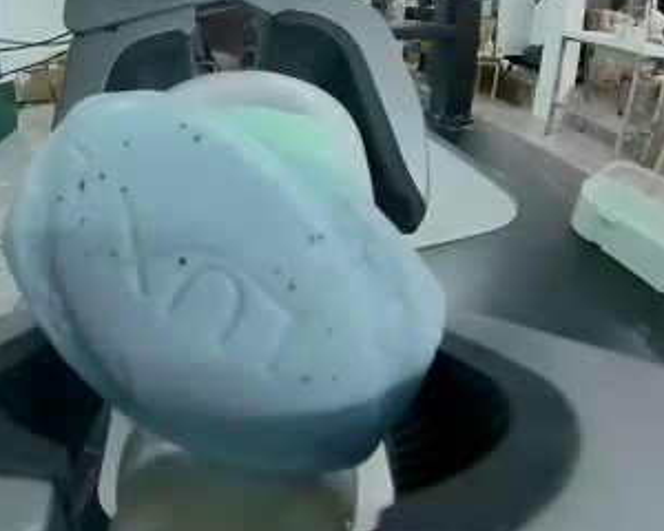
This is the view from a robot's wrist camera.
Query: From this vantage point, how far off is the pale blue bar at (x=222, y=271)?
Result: Approx. 8.8 centimeters
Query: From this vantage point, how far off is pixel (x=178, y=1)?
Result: Approx. 8.4 centimeters
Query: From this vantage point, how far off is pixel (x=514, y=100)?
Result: Approx. 298.0 centimeters
